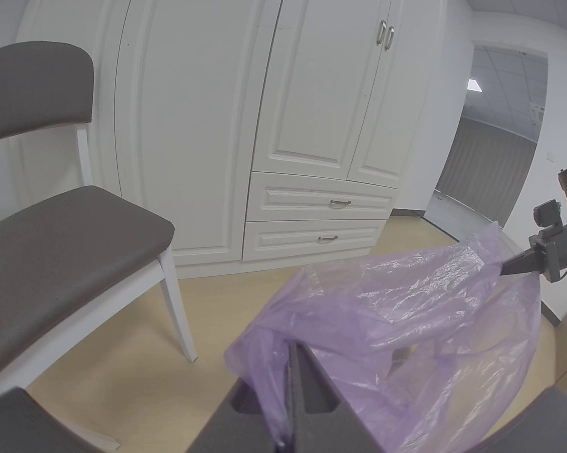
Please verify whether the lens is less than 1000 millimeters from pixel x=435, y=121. no
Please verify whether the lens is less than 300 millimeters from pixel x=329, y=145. no
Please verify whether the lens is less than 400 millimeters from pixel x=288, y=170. no
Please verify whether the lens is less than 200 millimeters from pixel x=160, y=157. no
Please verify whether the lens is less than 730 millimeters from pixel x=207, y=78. yes
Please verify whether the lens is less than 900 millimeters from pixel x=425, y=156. no
